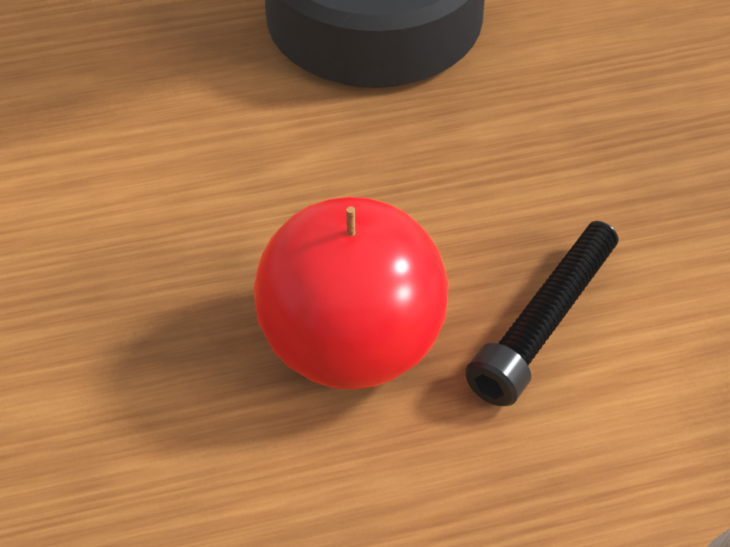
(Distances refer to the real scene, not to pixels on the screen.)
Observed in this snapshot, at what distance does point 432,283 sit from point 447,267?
6.0 cm

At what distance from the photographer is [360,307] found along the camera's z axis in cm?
44.6

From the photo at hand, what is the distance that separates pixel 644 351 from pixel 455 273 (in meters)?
0.068

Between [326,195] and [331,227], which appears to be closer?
[331,227]

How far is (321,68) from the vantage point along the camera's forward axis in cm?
56.9

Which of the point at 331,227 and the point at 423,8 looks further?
the point at 423,8

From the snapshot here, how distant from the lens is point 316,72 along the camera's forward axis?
1.878ft

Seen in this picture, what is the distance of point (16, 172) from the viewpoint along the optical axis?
21.51 inches

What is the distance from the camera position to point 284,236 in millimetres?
462

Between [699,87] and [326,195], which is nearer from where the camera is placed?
[326,195]

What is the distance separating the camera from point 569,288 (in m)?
0.495

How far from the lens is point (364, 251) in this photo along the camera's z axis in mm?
450

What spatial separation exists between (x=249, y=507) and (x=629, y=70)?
0.234m

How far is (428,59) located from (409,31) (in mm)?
18

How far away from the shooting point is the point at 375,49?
1.824ft

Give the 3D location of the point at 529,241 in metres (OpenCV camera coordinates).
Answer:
(0.056, -0.011, 0.526)

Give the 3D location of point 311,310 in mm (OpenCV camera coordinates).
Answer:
(-16, 11, 448)
